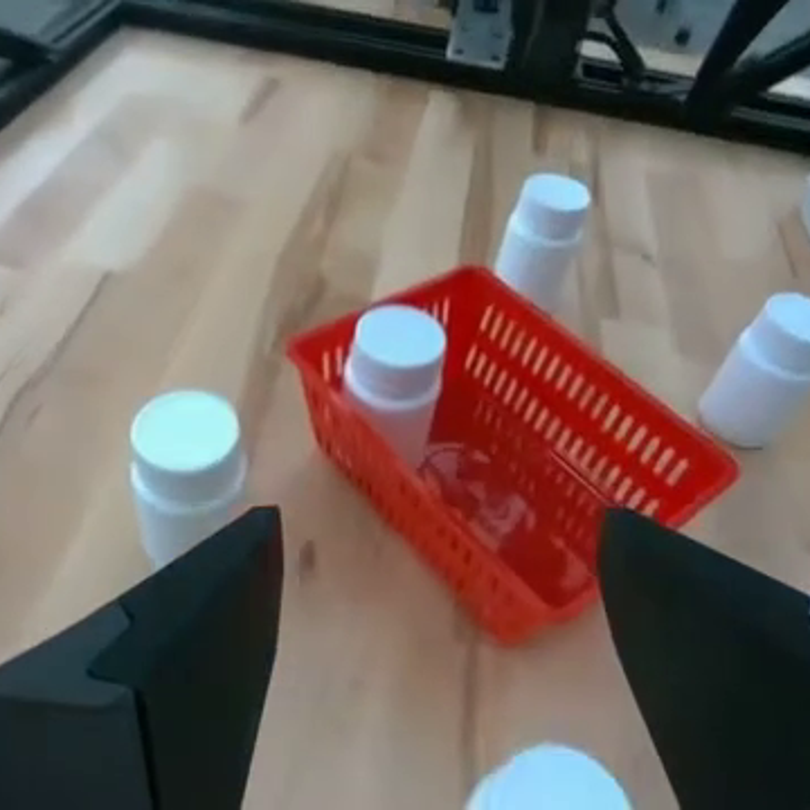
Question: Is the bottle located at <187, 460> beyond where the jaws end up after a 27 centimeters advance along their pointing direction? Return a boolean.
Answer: False

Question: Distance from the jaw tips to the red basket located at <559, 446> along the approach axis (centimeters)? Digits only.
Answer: 21.8

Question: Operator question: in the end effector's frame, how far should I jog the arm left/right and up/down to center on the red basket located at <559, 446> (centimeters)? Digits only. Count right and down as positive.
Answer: [7.4, 7.6]

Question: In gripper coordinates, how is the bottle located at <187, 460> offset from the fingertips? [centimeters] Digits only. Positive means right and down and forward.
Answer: [-7.1, 3.9, 11.7]

